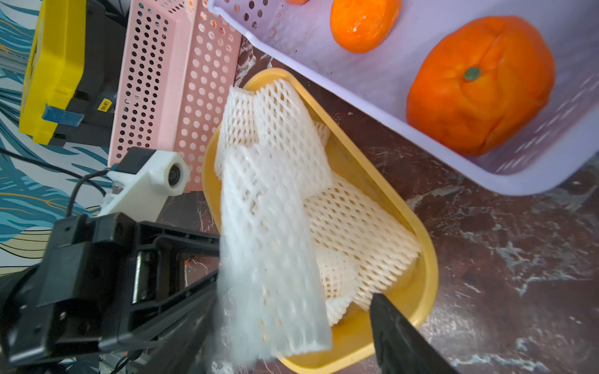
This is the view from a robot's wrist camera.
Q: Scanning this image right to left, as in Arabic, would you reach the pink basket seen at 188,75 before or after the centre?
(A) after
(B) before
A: A
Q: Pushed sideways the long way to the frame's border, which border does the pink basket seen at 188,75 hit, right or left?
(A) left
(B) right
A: B
